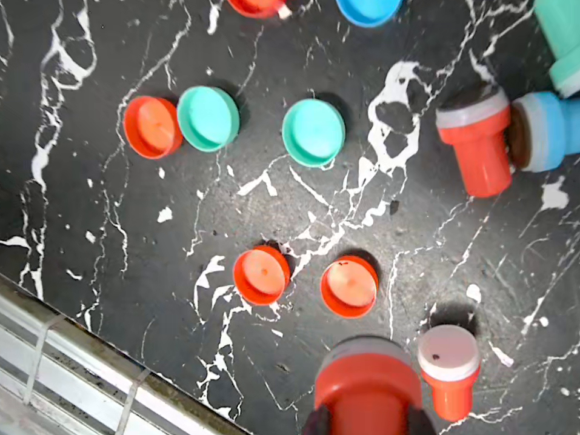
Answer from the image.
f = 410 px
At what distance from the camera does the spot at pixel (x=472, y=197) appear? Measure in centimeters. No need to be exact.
About 16 centimeters

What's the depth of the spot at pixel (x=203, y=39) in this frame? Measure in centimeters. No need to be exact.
About 19 centimeters

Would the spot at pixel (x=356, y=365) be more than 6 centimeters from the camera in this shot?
Yes

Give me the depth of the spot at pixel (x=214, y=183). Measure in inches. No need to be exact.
About 8 inches

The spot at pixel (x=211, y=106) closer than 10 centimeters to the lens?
No

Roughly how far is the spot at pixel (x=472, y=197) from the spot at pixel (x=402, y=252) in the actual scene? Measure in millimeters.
About 39 millimeters

